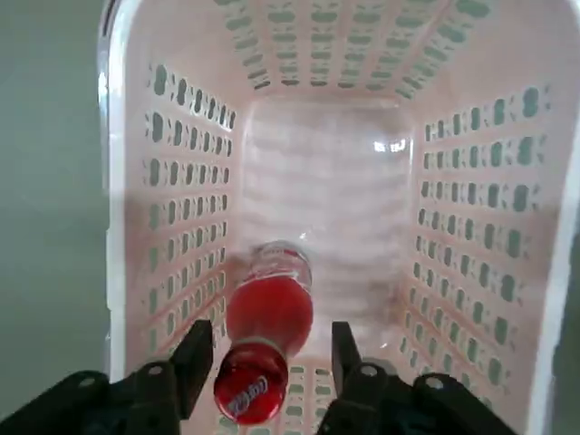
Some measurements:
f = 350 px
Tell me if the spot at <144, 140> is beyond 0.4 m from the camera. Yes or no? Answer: no
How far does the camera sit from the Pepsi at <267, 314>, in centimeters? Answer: 17.6 cm
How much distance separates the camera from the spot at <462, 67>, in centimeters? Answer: 19.9 cm
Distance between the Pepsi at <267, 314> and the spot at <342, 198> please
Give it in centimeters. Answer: 15.5 cm
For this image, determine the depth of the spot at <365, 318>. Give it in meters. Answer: 0.317 m
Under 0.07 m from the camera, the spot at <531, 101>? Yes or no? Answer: no
